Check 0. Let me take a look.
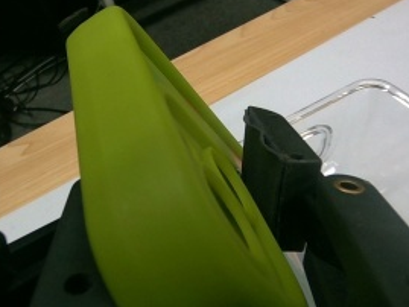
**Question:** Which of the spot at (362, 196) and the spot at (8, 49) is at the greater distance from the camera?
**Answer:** The spot at (8, 49).

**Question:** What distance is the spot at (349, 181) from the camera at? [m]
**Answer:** 0.082m.

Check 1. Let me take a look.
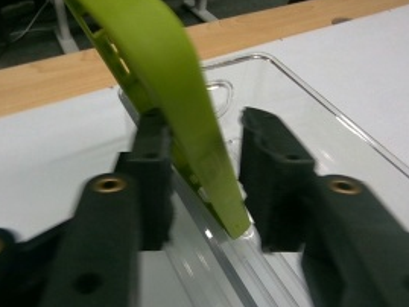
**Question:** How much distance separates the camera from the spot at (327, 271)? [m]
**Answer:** 0.076m.

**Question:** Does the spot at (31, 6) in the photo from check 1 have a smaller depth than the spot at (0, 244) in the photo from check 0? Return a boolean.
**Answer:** False

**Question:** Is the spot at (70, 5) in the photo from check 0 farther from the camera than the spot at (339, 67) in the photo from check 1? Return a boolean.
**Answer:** True

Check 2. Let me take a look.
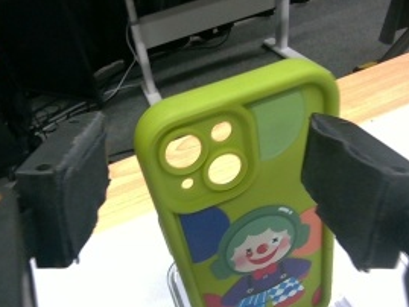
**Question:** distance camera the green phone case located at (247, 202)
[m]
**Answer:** 0.134m.

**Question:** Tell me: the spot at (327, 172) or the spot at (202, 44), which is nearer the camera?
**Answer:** The spot at (327, 172).

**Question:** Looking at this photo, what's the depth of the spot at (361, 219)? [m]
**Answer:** 0.082m.

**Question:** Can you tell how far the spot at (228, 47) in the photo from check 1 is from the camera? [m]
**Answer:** 0.389m.

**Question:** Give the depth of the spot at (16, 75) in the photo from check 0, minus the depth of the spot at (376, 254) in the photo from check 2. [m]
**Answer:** 1.493m.

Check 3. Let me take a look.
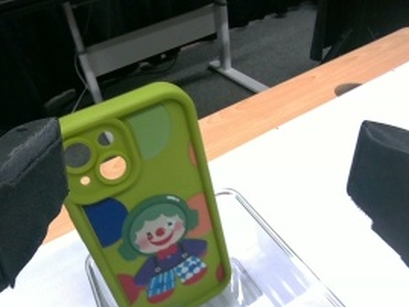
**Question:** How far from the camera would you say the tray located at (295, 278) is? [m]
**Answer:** 0.239m.

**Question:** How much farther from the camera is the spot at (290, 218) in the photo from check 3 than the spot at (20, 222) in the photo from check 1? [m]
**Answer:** 0.090m.

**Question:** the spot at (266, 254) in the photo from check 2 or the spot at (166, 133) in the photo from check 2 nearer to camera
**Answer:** The spot at (166, 133) in the photo from check 2.

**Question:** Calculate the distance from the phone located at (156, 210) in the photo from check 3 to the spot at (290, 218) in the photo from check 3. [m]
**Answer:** 0.144m.

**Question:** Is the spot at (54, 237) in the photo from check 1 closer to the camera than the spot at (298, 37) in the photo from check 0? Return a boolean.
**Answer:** True

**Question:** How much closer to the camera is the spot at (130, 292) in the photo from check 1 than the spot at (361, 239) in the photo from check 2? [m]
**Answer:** 0.031m.

